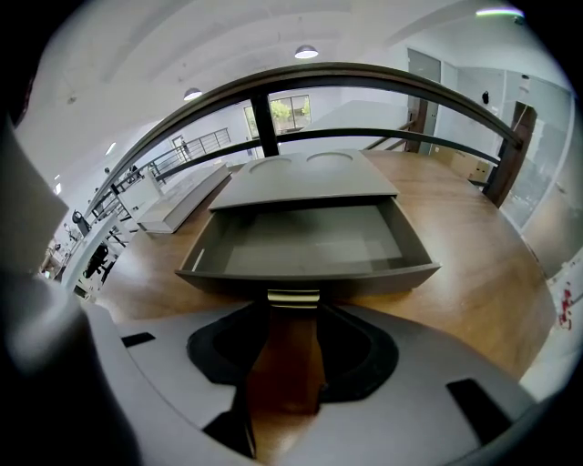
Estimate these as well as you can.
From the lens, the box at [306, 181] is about 7.1 inches away.
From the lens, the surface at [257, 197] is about 6.8 inches away.
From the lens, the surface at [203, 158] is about 20.2 inches away.
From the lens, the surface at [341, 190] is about 6.0 inches away.
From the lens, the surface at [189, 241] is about 8.5 inches away.
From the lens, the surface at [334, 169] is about 7.6 inches away.
